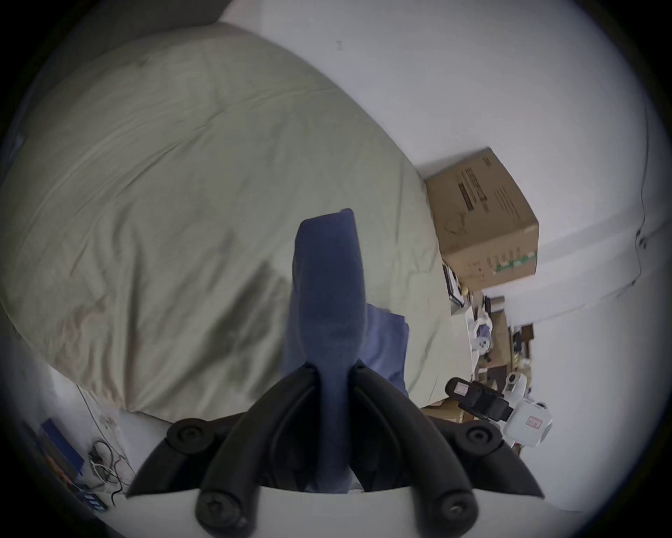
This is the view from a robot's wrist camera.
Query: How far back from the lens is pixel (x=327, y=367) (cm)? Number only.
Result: 8.7
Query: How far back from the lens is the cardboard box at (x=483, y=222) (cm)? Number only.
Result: 72.3
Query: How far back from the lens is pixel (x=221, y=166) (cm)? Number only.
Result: 22.9
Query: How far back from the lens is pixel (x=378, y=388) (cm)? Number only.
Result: 7.1
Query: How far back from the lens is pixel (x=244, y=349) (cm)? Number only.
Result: 20.0
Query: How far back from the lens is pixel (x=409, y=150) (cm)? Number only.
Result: 96.2
